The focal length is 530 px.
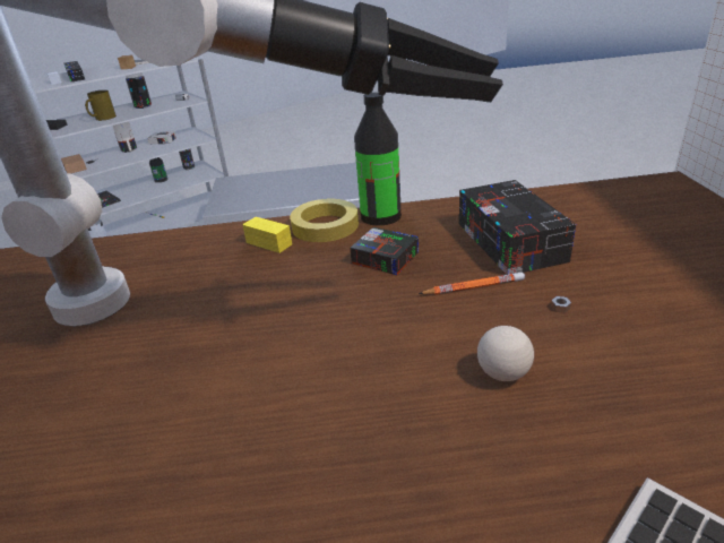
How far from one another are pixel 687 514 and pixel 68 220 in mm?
686

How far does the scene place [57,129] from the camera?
1.98 m

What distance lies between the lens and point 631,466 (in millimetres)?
462

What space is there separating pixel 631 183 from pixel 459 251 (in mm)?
384

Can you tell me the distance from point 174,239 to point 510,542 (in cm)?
69.3

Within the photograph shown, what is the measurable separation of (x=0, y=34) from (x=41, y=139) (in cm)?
11.0

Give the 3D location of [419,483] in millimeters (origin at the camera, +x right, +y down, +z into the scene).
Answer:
(50, 184, 464)

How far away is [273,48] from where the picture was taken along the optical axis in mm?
430

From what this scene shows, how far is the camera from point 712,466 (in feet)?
1.50

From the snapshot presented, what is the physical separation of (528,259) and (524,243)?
28 mm

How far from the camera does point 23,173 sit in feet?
1.99

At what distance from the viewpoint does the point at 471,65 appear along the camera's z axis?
1.627ft

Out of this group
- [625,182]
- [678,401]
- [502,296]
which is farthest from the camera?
[625,182]

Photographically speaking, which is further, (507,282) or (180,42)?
(507,282)

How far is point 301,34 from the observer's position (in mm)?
426

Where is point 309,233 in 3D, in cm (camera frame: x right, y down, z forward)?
(-8.3, -6.0, 84.1)

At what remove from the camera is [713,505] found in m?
0.43

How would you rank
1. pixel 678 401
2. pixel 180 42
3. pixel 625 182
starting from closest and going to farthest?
pixel 180 42, pixel 678 401, pixel 625 182

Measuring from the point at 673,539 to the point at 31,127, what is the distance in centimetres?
72.0

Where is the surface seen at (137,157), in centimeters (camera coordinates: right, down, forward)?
(-90.2, -45.7, 214.6)

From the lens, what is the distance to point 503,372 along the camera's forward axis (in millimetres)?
531

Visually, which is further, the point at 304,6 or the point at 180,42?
the point at 304,6
